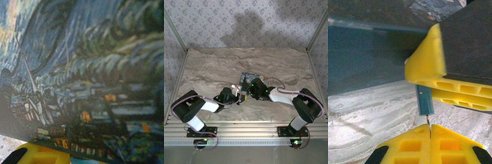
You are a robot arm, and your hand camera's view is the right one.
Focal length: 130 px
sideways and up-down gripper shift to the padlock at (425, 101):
3 mm to the left and 21 mm up
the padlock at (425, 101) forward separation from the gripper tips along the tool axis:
8 mm
